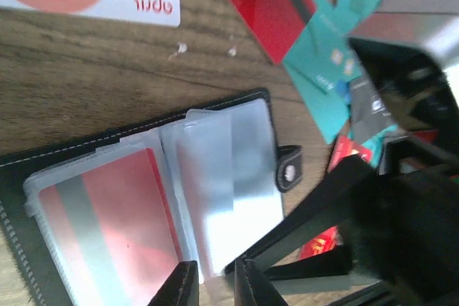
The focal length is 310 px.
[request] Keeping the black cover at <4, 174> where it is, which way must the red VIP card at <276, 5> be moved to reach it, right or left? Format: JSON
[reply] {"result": "left"}
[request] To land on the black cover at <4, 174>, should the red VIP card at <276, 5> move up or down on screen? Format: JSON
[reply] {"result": "down"}
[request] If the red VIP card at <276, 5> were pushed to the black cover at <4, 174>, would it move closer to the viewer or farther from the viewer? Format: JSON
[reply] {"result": "closer"}
